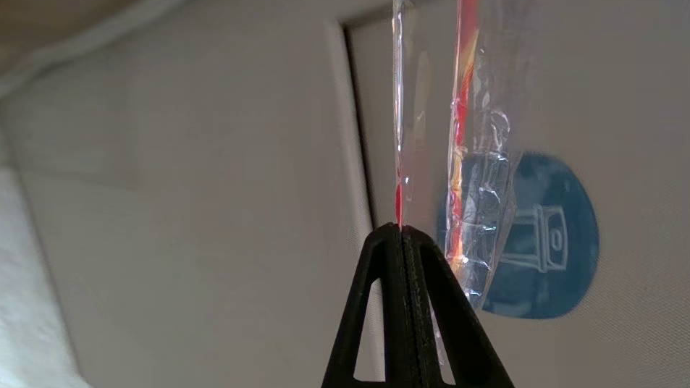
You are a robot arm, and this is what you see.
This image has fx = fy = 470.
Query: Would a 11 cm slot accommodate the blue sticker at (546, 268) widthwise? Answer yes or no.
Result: yes
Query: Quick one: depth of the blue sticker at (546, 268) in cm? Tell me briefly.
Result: Estimated at 26 cm.
